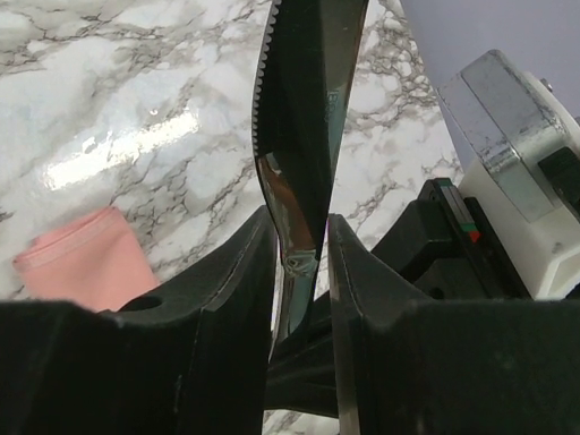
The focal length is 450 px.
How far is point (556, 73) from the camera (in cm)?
58.5
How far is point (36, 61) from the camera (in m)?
0.360
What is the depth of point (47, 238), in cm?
34.2
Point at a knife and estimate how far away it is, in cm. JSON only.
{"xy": [314, 27], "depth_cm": 9.1}
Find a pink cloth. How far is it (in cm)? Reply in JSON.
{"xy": [91, 264], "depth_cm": 34.5}
